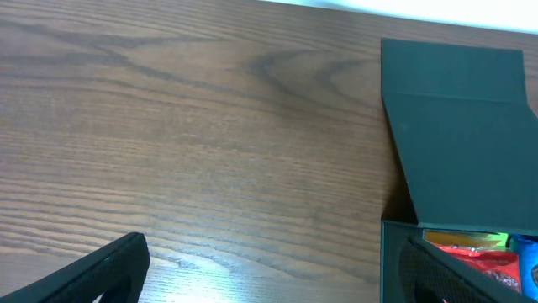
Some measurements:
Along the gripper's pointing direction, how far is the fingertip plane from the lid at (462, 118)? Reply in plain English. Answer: In the gripper's forward direction, the gap from the tips to the lid at (462, 118) measures 257mm.
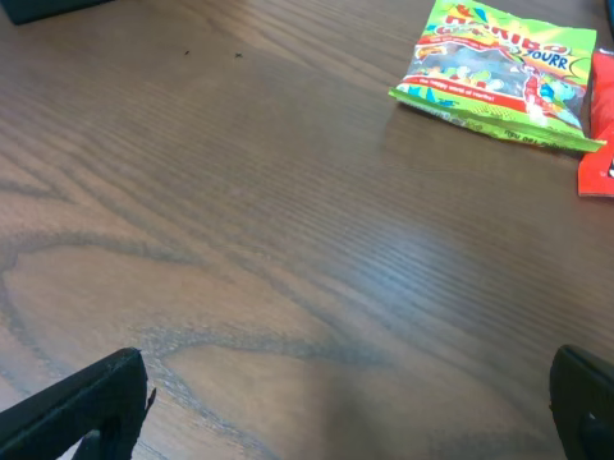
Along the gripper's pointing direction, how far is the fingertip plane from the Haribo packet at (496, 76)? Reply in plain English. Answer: In the gripper's forward direction, the gap from the tips to the Haribo packet at (496, 76) measures 242mm.
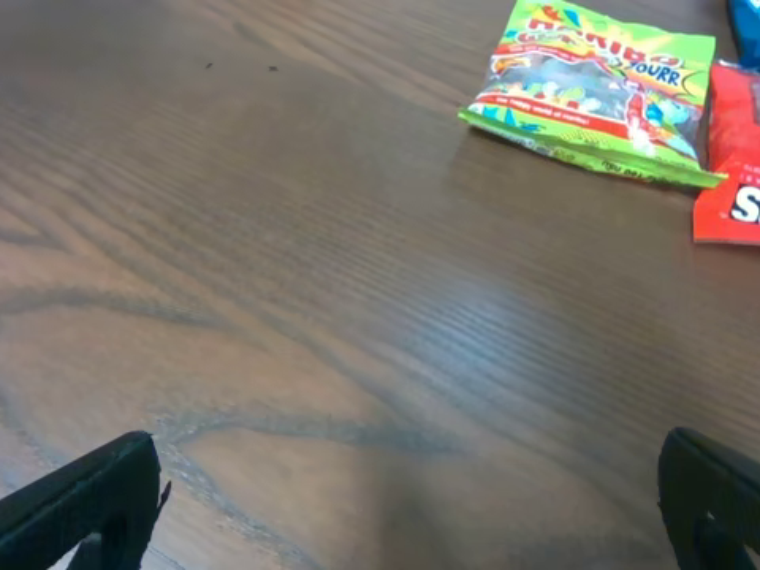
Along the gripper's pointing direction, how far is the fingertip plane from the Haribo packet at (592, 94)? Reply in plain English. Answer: In the gripper's forward direction, the gap from the tips to the Haribo packet at (592, 94) measures 242mm.
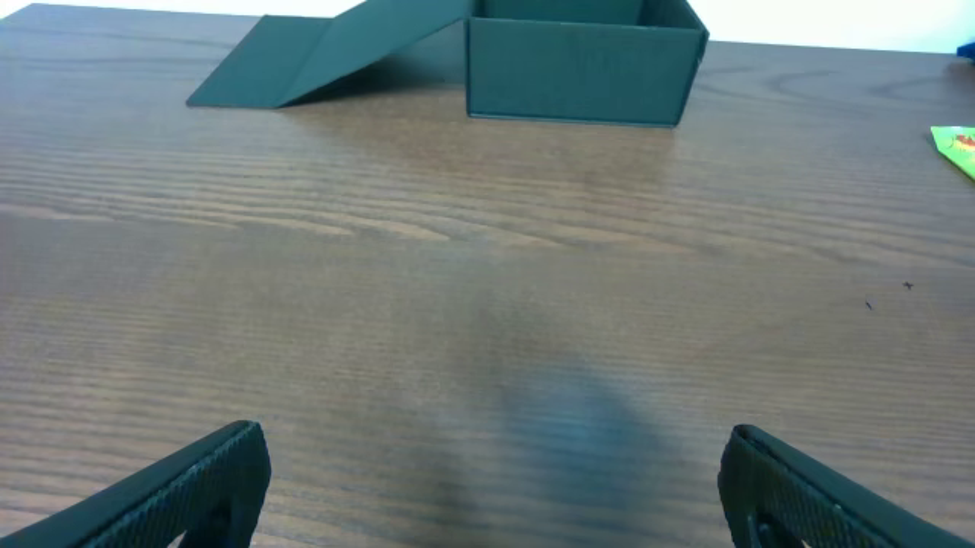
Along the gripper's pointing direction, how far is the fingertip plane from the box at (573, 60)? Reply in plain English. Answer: In the gripper's forward direction, the gap from the tips to the box at (573, 60) measures 350mm.
